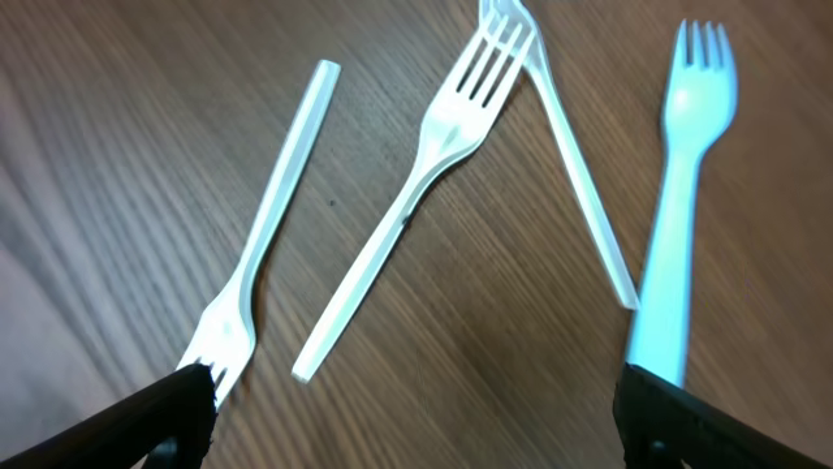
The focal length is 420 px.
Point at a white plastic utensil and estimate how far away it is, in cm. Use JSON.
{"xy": [700, 93], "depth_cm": 16.8}
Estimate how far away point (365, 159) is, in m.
0.18
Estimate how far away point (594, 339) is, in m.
0.18
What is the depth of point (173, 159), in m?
0.19
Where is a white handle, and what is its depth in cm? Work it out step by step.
Pixel: (603, 235)
Endpoints: (536, 67), (632, 308)
Size in the image = sqrt((632 - 536)^2 + (308 - 67)^2) = 259 px
True size: about 10.9 cm
Depth = focal length * true size / size in the image = 420 * 10.9 / 259 = 17.7 cm
